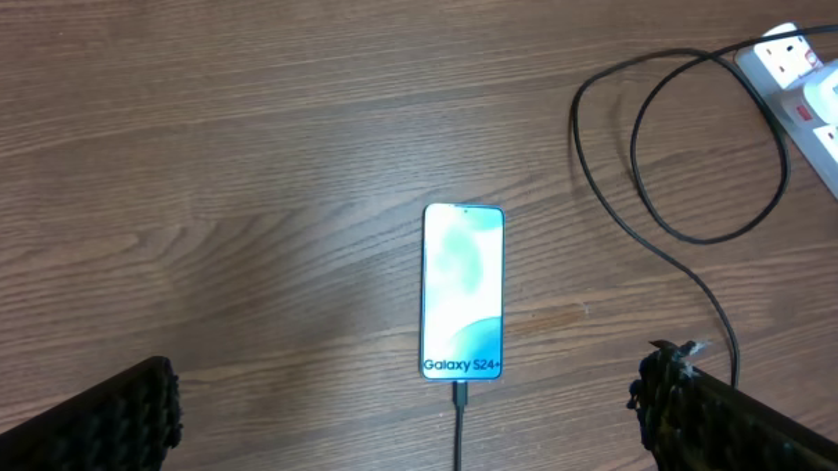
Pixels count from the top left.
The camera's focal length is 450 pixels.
Question: What forward distance along the gripper's axis separates the fingertips from the phone?
A. 17.1 centimetres B. 28.5 centimetres
Answer: B

Question: To grab the phone, do I steer left or right?
A. right B. left
Answer: A

